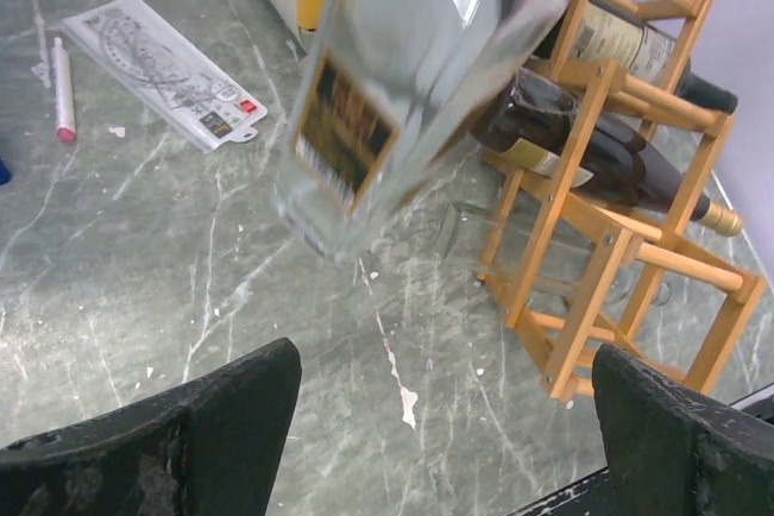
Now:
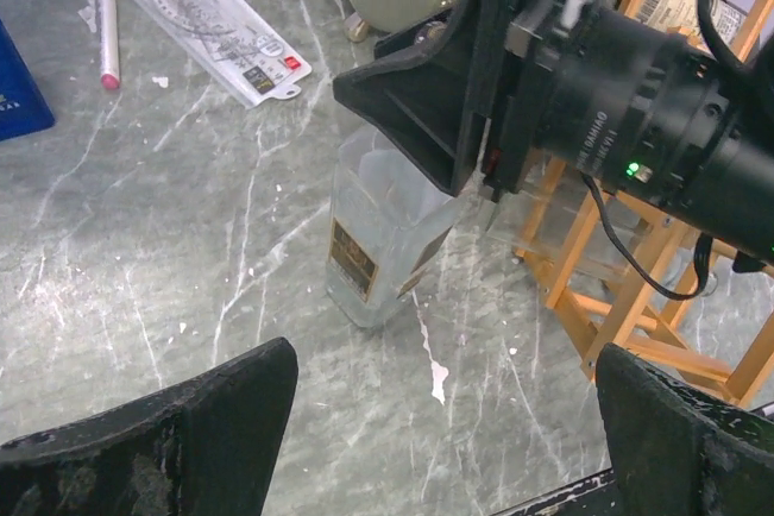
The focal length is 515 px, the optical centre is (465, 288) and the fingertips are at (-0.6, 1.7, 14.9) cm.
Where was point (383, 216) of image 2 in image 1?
[345, 250]
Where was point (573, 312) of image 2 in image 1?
[531, 329]
